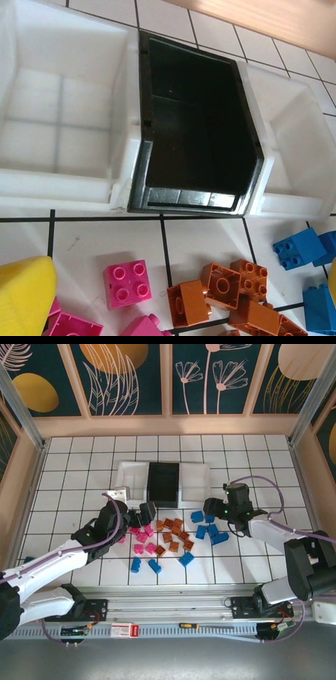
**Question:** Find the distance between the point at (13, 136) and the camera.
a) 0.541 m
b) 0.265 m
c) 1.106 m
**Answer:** b)

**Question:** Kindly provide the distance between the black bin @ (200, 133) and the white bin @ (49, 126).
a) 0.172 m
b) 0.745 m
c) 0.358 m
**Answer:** a)

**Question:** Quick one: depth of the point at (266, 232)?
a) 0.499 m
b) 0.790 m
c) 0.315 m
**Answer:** c)

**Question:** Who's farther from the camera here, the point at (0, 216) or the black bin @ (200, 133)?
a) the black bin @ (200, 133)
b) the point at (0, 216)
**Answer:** a)

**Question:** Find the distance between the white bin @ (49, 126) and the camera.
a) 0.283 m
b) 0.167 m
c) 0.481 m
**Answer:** a)

